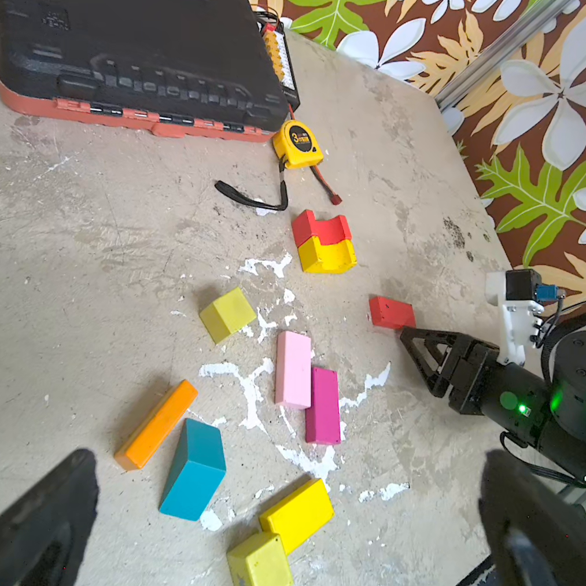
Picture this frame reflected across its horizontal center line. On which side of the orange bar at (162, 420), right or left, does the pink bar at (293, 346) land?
Right.

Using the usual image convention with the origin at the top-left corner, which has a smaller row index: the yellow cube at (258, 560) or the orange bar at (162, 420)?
The orange bar.

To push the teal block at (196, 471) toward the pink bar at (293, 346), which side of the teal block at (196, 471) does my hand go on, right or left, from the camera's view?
Left.

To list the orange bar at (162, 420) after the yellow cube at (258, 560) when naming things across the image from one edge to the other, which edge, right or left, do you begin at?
Right.

